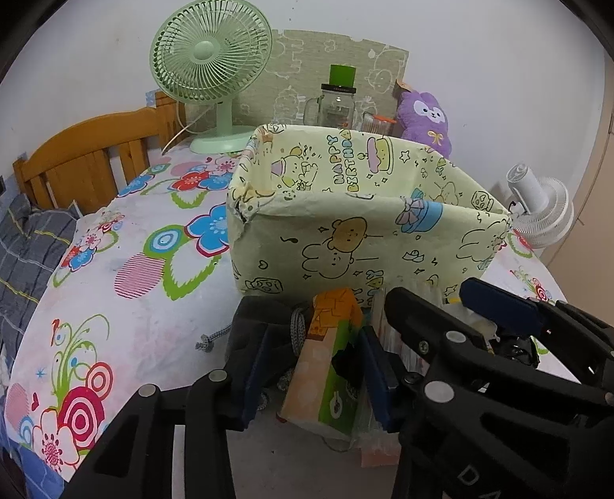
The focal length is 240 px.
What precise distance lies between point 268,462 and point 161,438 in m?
0.083

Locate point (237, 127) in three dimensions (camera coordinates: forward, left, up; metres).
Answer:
(0.525, 0.169, 0.301)

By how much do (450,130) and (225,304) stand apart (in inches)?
29.46

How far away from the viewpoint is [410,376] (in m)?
0.066

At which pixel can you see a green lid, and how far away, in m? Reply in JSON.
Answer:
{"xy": [342, 77], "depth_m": 0.396}

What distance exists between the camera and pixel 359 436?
83mm

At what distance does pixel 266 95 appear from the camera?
52.5 centimetres

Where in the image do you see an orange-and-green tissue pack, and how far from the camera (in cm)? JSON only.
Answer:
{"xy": [327, 357], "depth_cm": 9.7}

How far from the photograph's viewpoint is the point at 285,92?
1.722 feet

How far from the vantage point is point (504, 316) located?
9.7cm

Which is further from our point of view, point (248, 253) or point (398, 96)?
point (398, 96)

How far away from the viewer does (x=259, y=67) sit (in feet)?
1.090

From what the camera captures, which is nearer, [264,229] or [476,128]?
[264,229]

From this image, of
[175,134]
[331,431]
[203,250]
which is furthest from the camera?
[175,134]

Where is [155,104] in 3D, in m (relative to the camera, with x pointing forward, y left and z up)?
(0.477, 0.407, 0.401)

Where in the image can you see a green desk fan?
(209, 57)

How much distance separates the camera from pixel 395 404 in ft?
0.194

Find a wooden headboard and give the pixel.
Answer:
(88, 157)

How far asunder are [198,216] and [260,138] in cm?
12.2

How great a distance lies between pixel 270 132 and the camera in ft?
0.730

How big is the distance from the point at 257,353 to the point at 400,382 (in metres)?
0.055

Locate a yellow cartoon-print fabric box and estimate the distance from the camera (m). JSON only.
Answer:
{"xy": [366, 236], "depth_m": 0.129}

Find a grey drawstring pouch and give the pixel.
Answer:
(263, 323)
